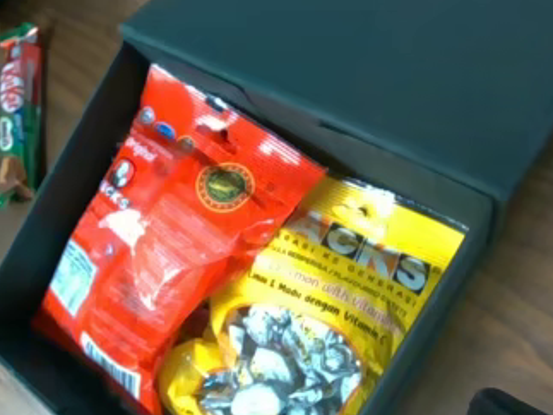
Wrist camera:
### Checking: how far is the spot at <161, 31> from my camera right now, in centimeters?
Maybe 28.0 centimeters.

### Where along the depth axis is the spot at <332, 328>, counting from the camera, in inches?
10.0 inches or so.

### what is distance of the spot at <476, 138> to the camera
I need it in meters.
Around 0.228 meters.

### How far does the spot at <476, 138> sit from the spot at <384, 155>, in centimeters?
Around 3.4 centimeters.

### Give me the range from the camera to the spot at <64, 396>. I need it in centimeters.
Somewhere near 26.4 centimeters.

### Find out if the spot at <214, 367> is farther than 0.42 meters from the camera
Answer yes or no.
No

